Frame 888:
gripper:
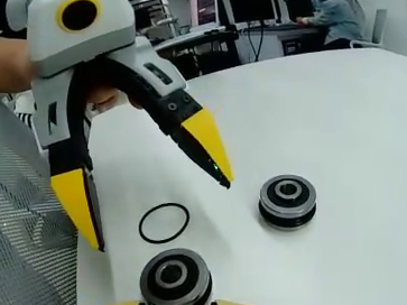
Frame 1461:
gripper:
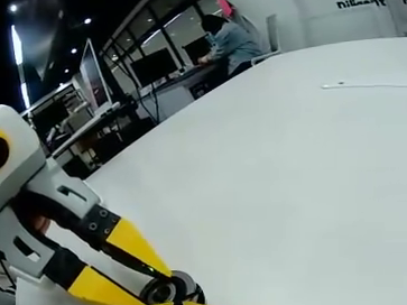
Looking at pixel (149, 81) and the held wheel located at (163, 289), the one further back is pixel (149, 81).
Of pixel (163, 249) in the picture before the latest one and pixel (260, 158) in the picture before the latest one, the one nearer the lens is pixel (163, 249) in the picture before the latest one.
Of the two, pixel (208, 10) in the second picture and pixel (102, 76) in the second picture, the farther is pixel (208, 10) in the second picture.
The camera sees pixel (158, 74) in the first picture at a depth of 0.159 metres.
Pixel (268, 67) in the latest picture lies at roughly 0.779 metres from the camera.
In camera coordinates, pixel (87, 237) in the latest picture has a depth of 0.138 metres.
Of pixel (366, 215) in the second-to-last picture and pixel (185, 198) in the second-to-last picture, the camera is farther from pixel (185, 198) in the second-to-last picture.
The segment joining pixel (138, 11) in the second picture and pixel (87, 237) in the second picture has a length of 4.426 metres.
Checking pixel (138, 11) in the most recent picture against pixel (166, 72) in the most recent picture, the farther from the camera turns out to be pixel (138, 11) in the most recent picture.
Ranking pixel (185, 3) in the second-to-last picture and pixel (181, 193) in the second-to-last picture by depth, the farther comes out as pixel (185, 3) in the second-to-last picture.
